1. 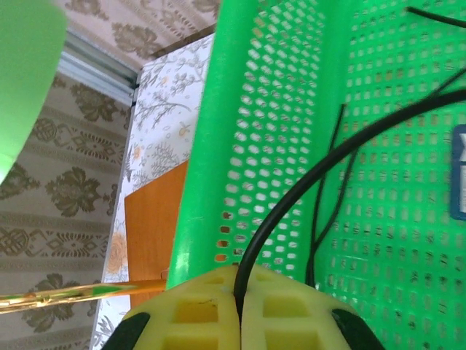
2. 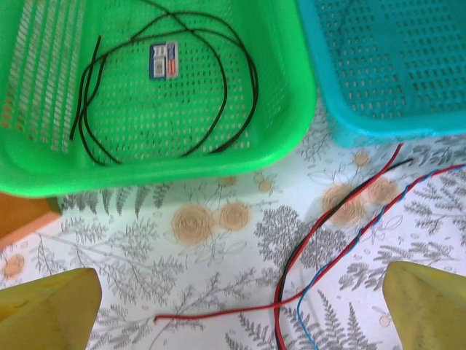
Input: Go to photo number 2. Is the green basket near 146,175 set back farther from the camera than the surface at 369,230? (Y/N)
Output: N
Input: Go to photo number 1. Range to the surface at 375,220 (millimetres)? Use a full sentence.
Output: The range from the camera to the surface at 375,220 is 176 millimeters.
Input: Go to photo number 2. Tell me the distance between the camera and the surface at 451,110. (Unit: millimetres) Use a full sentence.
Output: The surface at 451,110 sits 300 millimeters from the camera.
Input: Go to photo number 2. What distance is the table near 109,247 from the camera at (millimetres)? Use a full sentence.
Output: The camera is separated from the table near 109,247 by 270 millimeters.
